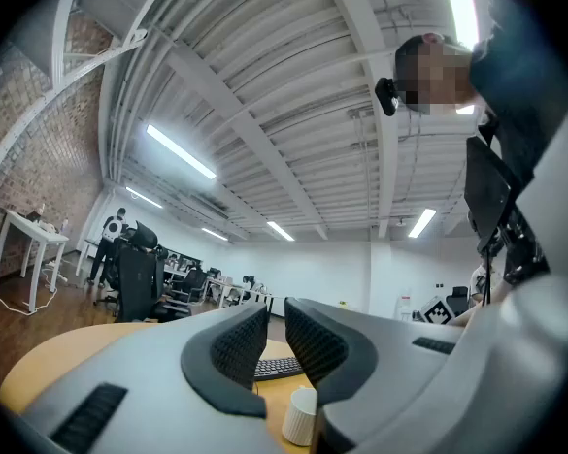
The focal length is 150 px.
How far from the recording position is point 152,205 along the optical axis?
3495 millimetres

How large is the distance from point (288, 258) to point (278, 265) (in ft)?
1.310

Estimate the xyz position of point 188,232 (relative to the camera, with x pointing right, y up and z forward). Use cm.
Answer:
(-312.0, -16.3, 426.2)

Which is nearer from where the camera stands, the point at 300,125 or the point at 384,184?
the point at 300,125

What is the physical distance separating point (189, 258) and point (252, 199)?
285.5cm

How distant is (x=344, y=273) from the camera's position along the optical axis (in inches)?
146.75

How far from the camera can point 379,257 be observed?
10.921 ft

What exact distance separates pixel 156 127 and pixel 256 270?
4.340 meters

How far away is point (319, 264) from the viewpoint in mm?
4042

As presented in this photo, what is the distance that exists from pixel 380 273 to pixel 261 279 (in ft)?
11.063

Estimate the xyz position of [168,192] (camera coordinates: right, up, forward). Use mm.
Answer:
(-3118, 963, 3271)

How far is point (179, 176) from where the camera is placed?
2.869 metres

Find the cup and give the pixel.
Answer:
[300, 415]

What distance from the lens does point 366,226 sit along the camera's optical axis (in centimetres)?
376.0

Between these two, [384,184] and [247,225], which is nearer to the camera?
[384,184]

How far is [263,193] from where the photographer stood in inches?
125.46

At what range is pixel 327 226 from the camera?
4180 mm

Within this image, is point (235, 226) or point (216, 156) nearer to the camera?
point (216, 156)
